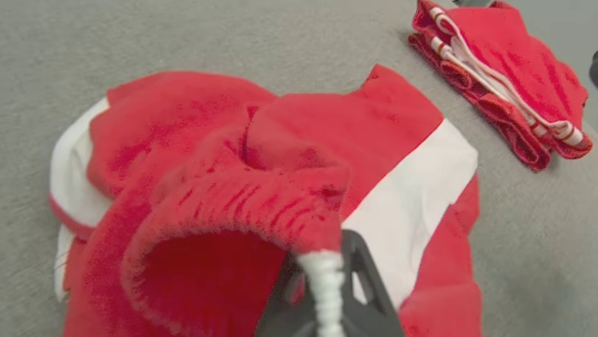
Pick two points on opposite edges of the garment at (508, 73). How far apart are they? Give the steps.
True size ≈ 17.8 cm
Opposite edges: (448, 10), (585, 154)
Size in pixels = √((585 - 448)² + (154 - 10)²) = 199 px
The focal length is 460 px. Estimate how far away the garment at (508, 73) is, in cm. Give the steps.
Depth = focal length · true size / size in pixels = 460 · 17.8 / 199 = 41.1 cm
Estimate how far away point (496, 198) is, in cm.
33.3
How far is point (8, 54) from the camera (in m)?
0.23
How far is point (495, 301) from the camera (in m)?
0.28
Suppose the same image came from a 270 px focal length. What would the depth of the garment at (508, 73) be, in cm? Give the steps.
Depth = focal length · true size / size in pixels = 270 · 17.8 / 199 = 24.2 cm
